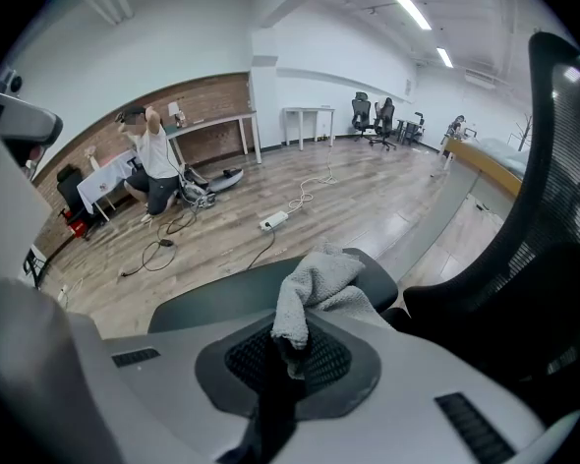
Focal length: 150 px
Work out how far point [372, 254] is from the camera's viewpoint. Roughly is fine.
3 feet
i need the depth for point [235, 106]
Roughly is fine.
6 feet
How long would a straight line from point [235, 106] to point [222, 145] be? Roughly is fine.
2 feet
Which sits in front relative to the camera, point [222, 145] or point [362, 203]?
point [362, 203]
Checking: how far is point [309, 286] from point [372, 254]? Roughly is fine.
3 feet
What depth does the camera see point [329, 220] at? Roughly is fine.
4 feet
